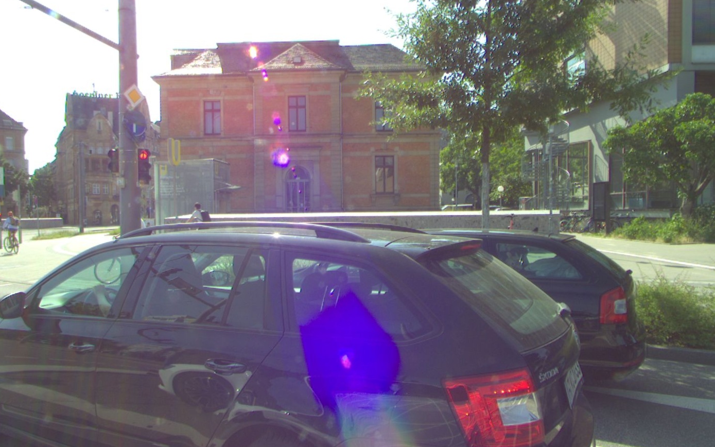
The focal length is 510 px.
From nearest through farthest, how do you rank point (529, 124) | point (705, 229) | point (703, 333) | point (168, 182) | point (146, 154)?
point (703, 333) < point (529, 124) < point (146, 154) < point (705, 229) < point (168, 182)

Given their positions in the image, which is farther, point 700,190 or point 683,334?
point 700,190

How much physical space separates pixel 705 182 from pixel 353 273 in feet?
85.8

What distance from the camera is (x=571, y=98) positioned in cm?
688

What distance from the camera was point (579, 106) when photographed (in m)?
6.82

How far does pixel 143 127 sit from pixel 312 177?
23.8 m

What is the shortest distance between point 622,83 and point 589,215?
2808cm

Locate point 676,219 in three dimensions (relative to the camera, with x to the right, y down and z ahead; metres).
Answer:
(14.08, -0.16, 24.10)

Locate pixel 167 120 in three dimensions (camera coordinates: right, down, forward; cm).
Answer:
(-1377, -717, 3527)

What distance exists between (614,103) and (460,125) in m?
2.23

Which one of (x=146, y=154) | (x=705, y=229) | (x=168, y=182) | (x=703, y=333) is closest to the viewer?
(x=703, y=333)

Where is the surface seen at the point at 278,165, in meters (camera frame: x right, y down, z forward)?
(-5.61, -3.93, 34.97)

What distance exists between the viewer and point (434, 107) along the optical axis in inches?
300

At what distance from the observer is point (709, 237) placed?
20972 mm

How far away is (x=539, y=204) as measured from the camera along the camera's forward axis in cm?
4005

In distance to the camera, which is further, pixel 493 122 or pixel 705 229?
pixel 705 229

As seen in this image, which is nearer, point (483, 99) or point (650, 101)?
point (650, 101)

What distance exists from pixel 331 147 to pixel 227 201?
950 centimetres

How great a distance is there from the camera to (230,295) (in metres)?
4.03

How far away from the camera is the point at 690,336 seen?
21.4ft

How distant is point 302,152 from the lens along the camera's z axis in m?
35.1

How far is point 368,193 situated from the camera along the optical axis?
36.3m

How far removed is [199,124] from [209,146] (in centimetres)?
167
